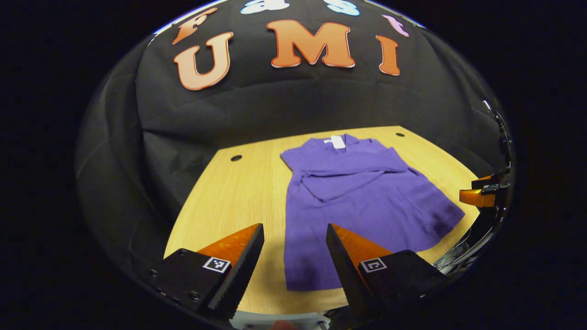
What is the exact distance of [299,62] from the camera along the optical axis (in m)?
0.45

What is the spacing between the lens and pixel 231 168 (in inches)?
21.26

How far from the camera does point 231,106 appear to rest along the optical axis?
0.57m

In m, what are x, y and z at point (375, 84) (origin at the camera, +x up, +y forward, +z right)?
(0.479, 0.527, 0.412)

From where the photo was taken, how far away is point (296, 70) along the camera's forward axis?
0.49m

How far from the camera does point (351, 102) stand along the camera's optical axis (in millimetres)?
621

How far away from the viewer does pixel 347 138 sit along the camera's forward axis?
617mm

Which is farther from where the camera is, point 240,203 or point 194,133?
point 194,133

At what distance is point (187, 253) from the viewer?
61mm

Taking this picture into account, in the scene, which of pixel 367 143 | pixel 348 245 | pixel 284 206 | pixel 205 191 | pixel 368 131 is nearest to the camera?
pixel 348 245

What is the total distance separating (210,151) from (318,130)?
24.15 inches

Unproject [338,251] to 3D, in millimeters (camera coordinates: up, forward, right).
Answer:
(-72, 92, 35)

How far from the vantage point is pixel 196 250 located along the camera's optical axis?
0.743 feet

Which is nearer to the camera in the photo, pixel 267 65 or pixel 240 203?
pixel 240 203

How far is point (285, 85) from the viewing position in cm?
53.4

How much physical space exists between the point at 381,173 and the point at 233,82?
2.228 feet

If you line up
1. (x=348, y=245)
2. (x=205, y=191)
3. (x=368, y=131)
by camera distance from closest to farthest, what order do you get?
(x=348, y=245) → (x=205, y=191) → (x=368, y=131)

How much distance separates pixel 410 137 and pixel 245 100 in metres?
0.87

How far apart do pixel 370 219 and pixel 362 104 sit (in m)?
0.66

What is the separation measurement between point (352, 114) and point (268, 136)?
462 millimetres

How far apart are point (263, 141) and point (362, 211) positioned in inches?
24.15

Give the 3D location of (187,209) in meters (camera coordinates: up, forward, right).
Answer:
(-0.142, 0.353, -0.327)

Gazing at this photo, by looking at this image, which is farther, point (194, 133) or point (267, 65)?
point (194, 133)
